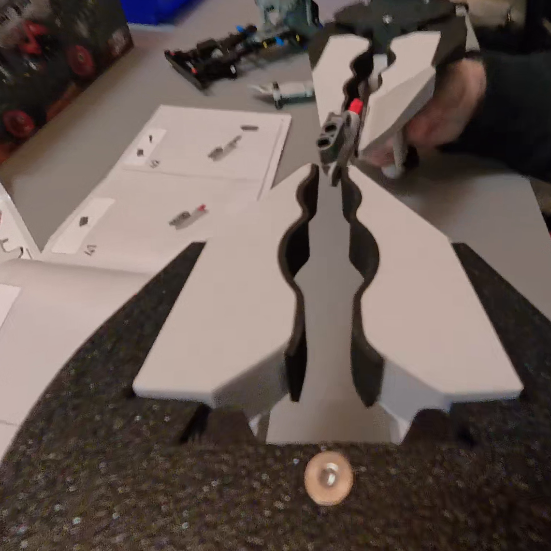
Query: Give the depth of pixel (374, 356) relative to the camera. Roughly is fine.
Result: Close to 7 cm.
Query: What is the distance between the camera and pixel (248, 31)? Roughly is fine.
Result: Its depth is about 39 cm.
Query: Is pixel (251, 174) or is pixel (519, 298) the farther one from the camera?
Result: Pixel (251, 174) is more distant.
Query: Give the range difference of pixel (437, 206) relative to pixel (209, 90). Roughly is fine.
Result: My estimate is -11 cm.
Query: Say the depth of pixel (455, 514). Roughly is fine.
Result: Approximately 5 cm.
